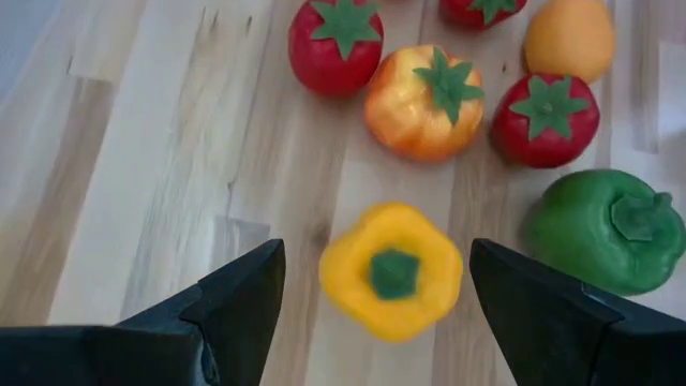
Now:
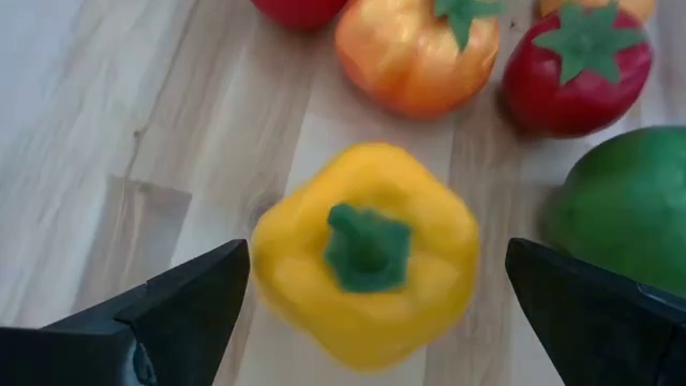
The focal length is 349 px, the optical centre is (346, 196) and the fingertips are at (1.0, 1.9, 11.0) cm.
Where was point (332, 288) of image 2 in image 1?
[374, 298]
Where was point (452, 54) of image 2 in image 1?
[447, 128]
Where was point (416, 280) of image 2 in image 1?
[421, 291]
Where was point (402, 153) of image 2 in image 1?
[413, 211]
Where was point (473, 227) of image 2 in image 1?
[457, 256]
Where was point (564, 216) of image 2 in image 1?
[534, 231]
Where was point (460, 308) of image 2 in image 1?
[450, 305]
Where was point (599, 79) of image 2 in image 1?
[558, 136]
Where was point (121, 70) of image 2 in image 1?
[213, 139]
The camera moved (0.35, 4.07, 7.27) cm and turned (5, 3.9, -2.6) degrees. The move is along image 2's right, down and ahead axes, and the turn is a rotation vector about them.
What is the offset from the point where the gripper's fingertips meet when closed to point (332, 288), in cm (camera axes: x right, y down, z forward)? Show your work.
Match in image 1: (374, 298)
Lens distortion: small
Corrected for the turn = (374, 298) rotated by (-5, -3.9, 2.6) degrees = (345, 332)
Parallax in y = 332 − 288 = 44 px
Pixels from centre = 332 − 196 = 136 px
Depth = (focal length × move down − pixels from centre × move ahead) / parallax = (349 × 4.07 − 136 × 7.27) / 44 = (1420.43 − 988.72) / 44 = 431.71 / 44 = 9.8 cm
Right of the camera = (x − centre x) × depth / focal length = (332 − 346) × 9.8 / 349 = -0.4 cm
Down from the camera = (y − centre y) × depth / focal length = (288 − 196) × 9.8 / 349 = 2.6 cm
From the fingertips = (right, down, depth) − fingertips = (-0.4, 2.6, 9.8) − (1.0, 1.9, 11.0) = (-1.4, 0.7, -1.2) cm
Would the fingertips close on that exact spot? yes
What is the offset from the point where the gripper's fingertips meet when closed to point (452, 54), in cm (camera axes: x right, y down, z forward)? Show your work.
Match in image 1: (447, 128)
Lens distortion: small
Corrected for the turn = (447, 128) rotated by (-5, -3.9, 2.6) degrees = (423, 164)
Parallax in y = 164 − 54 = 110 px
Pixels from centre = 164 − 196 = -32 px
Depth = (focal length × move down − pixels from centre × move ahead) / parallax = (349 × 4.07 − (-32) × 7.27) / 110 = (1420.43 − (-232.64)) / 110 = 1653.07 / 110 = 15.0 cm
Right of the camera = (x − centre x) × depth / focal length = (452 − 346) × 15.0 / 349 = 4.6 cm
Down from the camera = (y − centre y) × depth / focal length = (54 − 196) × 15.0 / 349 = -6.1 cm
From the fingertips = (right, down, depth) − fingertips = (4.6, -6.1, 15.0) − (1.0, 1.9, 11.0) = (3.6, -8.0, 4.0) cm
Would the fingertips close on that exact spot? no
